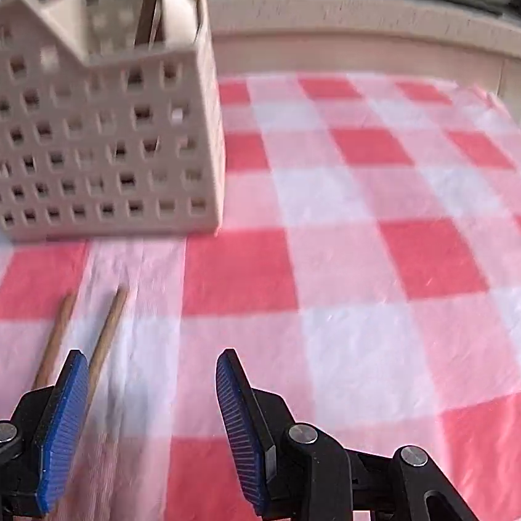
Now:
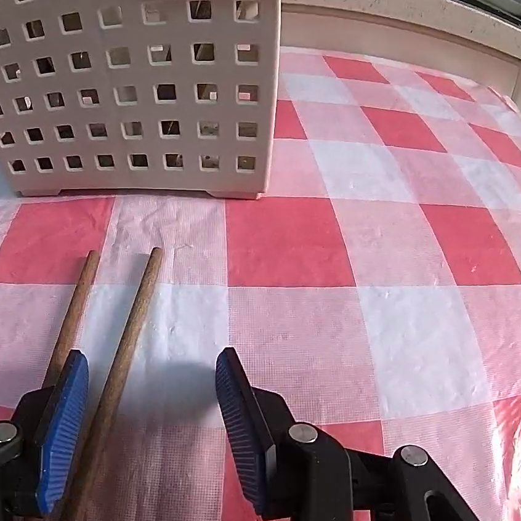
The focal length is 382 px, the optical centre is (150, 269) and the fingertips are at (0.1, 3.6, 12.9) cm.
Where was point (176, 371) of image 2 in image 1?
[132, 391]
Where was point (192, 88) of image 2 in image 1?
[139, 145]
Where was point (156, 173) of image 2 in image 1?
[121, 219]
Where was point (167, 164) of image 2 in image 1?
[130, 210]
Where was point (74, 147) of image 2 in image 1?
[51, 201]
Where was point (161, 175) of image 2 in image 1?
[126, 220]
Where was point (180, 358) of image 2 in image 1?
[135, 379]
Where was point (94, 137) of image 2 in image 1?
[65, 191]
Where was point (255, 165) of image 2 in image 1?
[205, 206]
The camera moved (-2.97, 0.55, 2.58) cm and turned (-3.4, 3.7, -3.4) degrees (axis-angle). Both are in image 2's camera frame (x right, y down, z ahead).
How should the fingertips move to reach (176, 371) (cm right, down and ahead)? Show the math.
Same point in image 1: (132, 391)
Lens distortion: small
Without the rotation = (132, 391) rotated by (3.4, -3.7, 3.4) degrees = (101, 365)
Parallax in x = 101 − 176 = -75 px
Pixels from centre = 101 − 150 = -49 px
Depth = (focal length × move right − pixels from centre × move ahead) / parallax = (382 × (-2.97) − (-49) × 2.58) / (-75) = (-1134.54 − (-126.42)) / (-75) = -1008.12 / (-75) = 13.4 cm
Right of the camera ≈ 1.0 cm
Down from the camera ≈ 3.7 cm
Offset = (right, down, depth) − fingertips = (1.0, 3.7, 13.4) − (0.1, 3.6, 12.9) = (0.9, 0.1, 0.5) cm
Between the fingers? yes
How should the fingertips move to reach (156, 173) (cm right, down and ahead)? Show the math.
Same point in image 1: (121, 219)
Lens distortion: small
Without the rotation = (121, 219) rotated by (3.4, -3.7, 3.4) degrees = (99, 193)
Parallax in x = 99 − 156 = -57 px
Pixels from centre = 99 − 150 = -51 px
Depth = (focal length × move right − pixels from centre × move ahead) / parallax = (382 × (-2.97) − (-51) × 2.58) / (-57) = (-1134.54 − (-131.58)) / (-57) = -1002.96 / (-57) = 17.6 cm
Right of the camera = (x − centre x) × depth / focal length = (156 − 150) × 17.6 / 382 = 0.3 cm
Down from the camera = (y − centre y) × depth / focal length = (173 − 269) × 17.6 / 382 = -4.4 cm
Offset = (right, down, depth) − fingertips = (0.3, -4.4, 17.6) − (0.1, 3.6, 12.9) = (0.2, -8.0, 4.7) cm
Between the fingers? no
